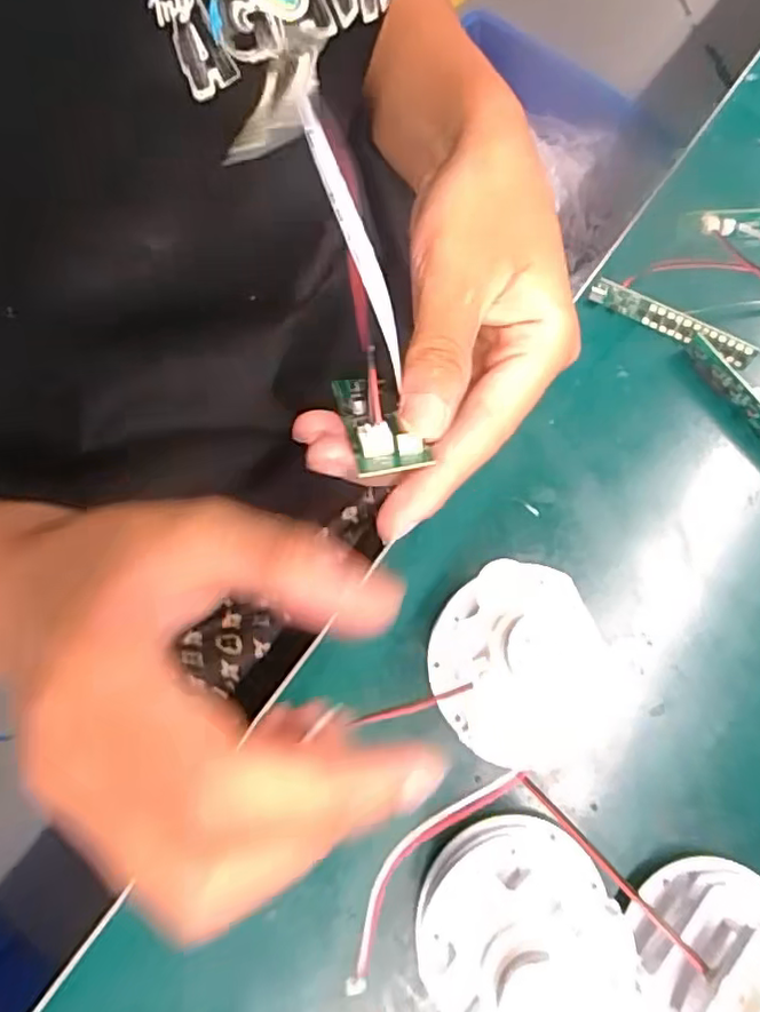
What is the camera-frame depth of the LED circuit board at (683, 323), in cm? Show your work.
Edge pixels: (590, 284), (752, 360)
True size across the view ≈ 8.9 cm
Apparent size = √((752 - 590)² + (360 - 284)²) = 179 px
Focal length ≈ 690 px
Depth = focal length × true size / apparent size = 690 × 8.9 / 179 = 34.3 cm
